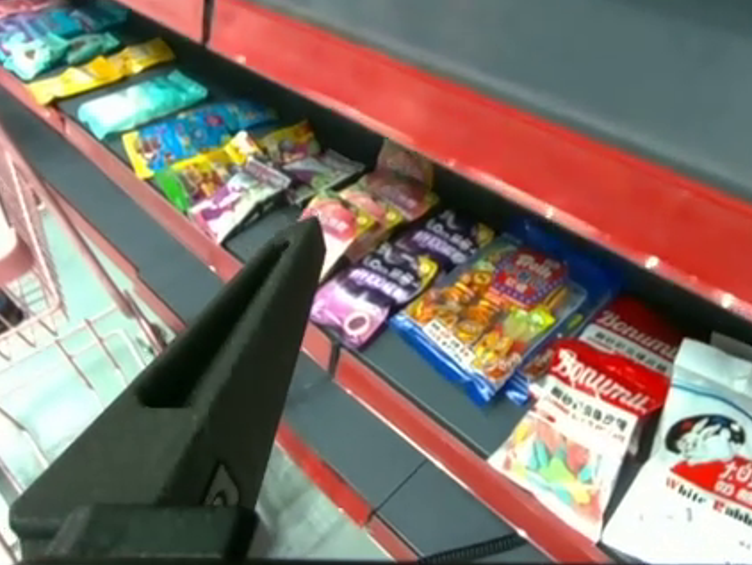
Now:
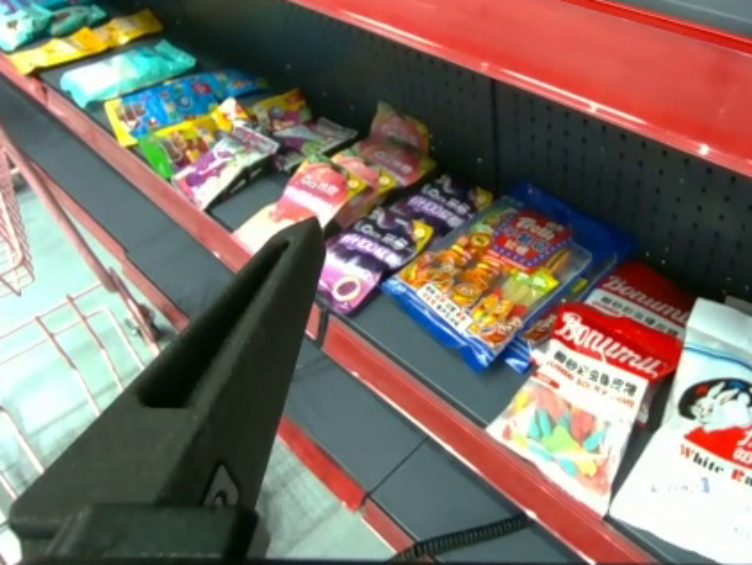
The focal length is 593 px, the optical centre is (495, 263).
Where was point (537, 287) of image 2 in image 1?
[535, 324]
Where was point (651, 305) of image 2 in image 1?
[642, 341]
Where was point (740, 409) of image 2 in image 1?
[721, 443]
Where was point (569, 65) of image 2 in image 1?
[560, 191]
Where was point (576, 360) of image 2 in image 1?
[571, 396]
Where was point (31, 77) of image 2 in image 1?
[49, 106]
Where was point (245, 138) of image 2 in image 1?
[257, 172]
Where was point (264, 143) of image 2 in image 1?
[276, 178]
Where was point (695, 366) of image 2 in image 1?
[681, 402]
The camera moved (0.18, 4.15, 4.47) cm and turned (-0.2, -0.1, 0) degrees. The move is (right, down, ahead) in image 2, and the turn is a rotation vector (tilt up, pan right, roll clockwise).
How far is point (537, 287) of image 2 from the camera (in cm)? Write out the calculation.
In image 1: (535, 324)
Lens distortion: small
Corrected for the turn = (535, 324) rotated by (0.2, 0.1, 0) degrees = (536, 322)
Parallax in y = 322 - 287 = 35 px
Pixels from centre = 322 - 263 = 59 px
Depth = (focal length * move down - pixels from centre * move ahead) / parallax = (593 * 4.15 - 59 * 4.47) / 35 = (2460.95 - 263.73) / 35 = 2197.22 / 35 = 62.8 cm
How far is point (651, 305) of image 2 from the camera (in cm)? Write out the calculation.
In image 1: (642, 341)
Lens distortion: small
Corrected for the turn = (642, 341) rotated by (0.2, 0.1, 0) degrees = (643, 339)
Parallax in y = 339 - 305 = 34 px
Pixels from centre = 339 - 263 = 76 px
Depth = (focal length * move down - pixels from centre * move ahead) / parallax = (593 * 4.15 - 76 * 4.47) / 34 = (2460.95 - 339.72) / 34 = 2121.23 / 34 = 62.4 cm
